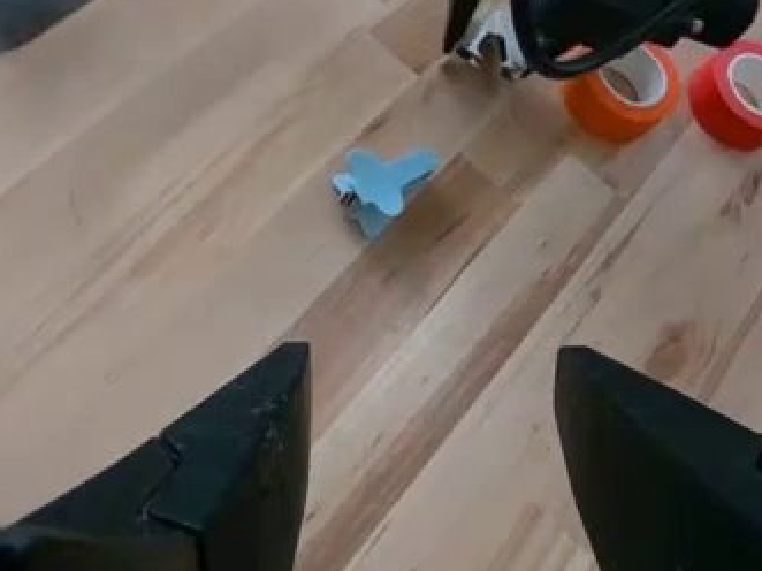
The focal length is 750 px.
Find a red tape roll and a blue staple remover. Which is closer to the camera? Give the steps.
Red tape roll: at (747, 100), depth: about 45.0 cm
Blue staple remover: at (378, 183), depth: about 35.6 cm
Comparison: 35.6 < 45.0
Closer to the camera: blue staple remover
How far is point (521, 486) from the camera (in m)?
0.349
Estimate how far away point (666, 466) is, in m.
0.074
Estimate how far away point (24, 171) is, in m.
0.340
